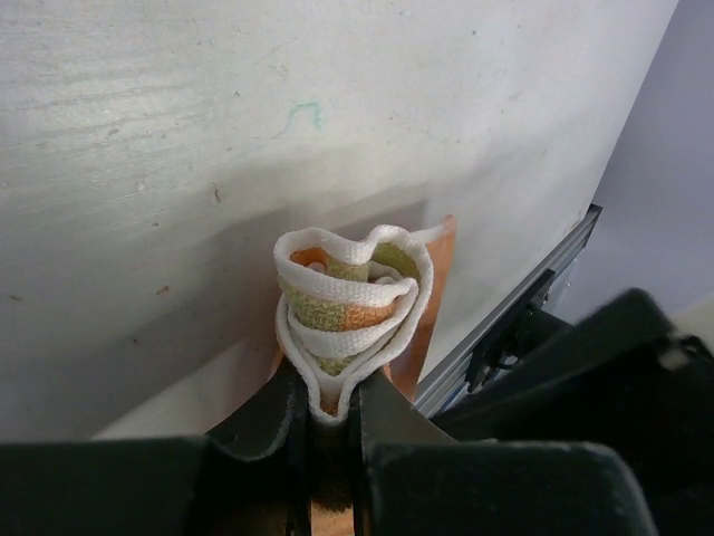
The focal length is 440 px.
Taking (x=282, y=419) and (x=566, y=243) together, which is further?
(x=566, y=243)

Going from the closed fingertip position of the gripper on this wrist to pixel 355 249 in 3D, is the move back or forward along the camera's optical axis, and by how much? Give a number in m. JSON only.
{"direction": "back", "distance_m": 0.033}

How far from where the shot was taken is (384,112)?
0.514 ft

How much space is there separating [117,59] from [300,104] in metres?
0.05

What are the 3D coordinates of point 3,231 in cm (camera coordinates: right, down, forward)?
(-6.9, -0.8, 8.2)

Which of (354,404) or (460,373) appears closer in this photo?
(354,404)

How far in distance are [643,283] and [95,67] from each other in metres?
0.77

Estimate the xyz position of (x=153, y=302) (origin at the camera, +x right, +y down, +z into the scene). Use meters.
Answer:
(-0.056, 0.008, 0.116)

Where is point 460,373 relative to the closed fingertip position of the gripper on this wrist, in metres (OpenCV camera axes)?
(0.101, 0.074, 0.272)

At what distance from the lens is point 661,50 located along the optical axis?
0.54m

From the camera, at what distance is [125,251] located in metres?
0.10

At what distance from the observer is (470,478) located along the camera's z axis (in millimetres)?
34

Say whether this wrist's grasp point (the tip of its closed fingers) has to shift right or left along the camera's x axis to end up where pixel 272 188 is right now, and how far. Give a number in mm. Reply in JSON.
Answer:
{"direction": "left", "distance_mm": 19}

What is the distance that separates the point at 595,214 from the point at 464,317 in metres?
0.41

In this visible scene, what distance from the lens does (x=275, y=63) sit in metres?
0.11

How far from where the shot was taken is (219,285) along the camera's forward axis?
132mm

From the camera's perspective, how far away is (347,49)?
130mm

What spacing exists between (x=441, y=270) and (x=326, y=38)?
10.1 cm

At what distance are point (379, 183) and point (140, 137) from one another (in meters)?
0.10

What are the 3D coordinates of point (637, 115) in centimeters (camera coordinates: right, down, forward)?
(37.2, -21.2, 58.6)

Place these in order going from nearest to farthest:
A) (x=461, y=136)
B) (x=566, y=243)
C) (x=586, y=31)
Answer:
(x=461, y=136) → (x=586, y=31) → (x=566, y=243)

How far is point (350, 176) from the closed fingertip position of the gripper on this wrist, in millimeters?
60

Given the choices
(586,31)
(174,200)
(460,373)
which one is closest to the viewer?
(174,200)

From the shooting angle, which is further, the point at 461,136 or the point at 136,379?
the point at 461,136

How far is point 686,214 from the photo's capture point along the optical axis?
600mm

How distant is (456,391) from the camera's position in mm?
439

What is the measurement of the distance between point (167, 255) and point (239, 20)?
6.0 centimetres
